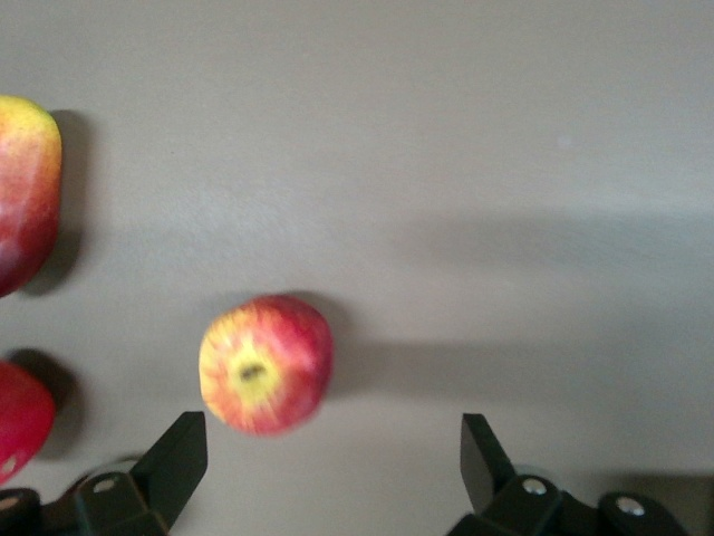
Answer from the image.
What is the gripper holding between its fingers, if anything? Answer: Nothing
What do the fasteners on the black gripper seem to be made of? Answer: Shiny metal
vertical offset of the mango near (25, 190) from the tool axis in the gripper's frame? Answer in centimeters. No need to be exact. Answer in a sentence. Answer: In the gripper's own frame, the mango near (25, 190)'s up/down displacement from the approach line is 10cm up.
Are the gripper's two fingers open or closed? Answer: The gripper's fingers are open, with a wide gap between them.
